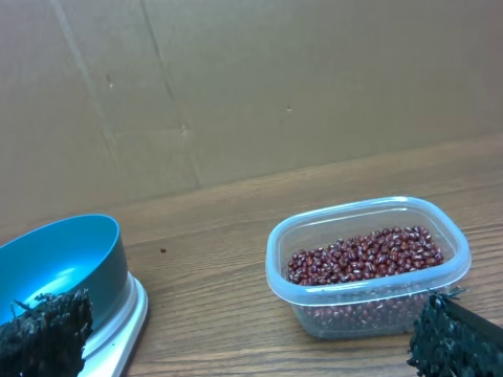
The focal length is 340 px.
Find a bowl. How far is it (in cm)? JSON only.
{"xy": [363, 308], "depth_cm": 25.4}
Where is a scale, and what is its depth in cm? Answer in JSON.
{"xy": [111, 340], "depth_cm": 31.4}
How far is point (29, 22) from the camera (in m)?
0.54
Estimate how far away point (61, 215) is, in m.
0.69
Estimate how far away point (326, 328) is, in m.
0.28
